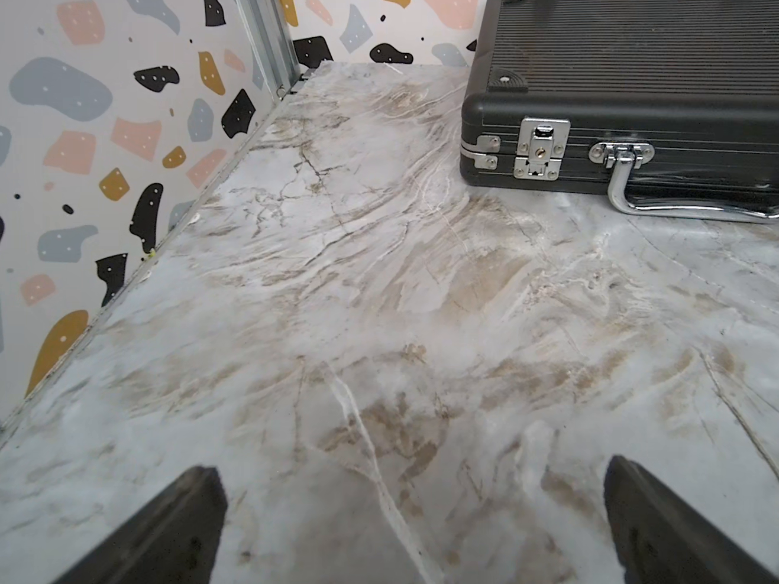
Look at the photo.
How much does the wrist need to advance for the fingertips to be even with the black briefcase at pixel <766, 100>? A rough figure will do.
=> 17 centimeters
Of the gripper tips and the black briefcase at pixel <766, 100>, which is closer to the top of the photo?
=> the black briefcase at pixel <766, 100>
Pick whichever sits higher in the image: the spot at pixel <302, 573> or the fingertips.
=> the fingertips
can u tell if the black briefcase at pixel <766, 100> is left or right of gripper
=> right
